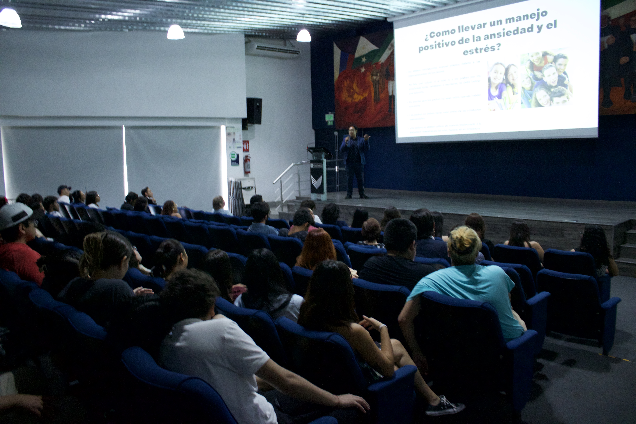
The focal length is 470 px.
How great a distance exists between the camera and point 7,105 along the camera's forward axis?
30.1 ft

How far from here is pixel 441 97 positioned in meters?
9.29

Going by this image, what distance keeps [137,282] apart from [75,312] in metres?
0.95

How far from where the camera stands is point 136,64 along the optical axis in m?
10.3

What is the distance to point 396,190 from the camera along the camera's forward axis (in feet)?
38.0

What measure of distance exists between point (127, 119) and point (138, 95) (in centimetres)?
59

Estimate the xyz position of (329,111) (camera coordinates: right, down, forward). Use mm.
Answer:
(300, -2716, 12766)

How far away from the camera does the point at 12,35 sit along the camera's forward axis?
9.06 m

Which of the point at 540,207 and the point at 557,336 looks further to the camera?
the point at 540,207

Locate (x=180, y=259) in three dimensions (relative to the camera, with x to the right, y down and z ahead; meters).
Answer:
(-0.89, 0.31, 3.05)

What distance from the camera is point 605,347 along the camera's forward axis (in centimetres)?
330

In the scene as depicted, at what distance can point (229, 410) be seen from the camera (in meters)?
1.49

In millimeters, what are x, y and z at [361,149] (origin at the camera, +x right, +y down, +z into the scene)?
(873, -1272, 9523)

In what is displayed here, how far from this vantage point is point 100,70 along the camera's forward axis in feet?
32.6

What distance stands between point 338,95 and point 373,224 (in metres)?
8.76

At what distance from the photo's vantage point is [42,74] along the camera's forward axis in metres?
9.41

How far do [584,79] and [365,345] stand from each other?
7.34 m

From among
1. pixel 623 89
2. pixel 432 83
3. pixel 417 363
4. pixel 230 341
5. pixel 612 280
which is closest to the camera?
pixel 230 341

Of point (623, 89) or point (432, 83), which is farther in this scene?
point (432, 83)

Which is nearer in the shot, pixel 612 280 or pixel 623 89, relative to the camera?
pixel 612 280

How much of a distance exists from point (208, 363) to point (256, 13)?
912 centimetres

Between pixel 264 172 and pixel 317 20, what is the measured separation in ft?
13.6

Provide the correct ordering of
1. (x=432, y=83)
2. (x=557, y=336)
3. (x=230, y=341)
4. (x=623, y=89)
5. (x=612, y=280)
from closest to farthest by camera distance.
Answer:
(x=230, y=341) < (x=557, y=336) < (x=612, y=280) < (x=623, y=89) < (x=432, y=83)
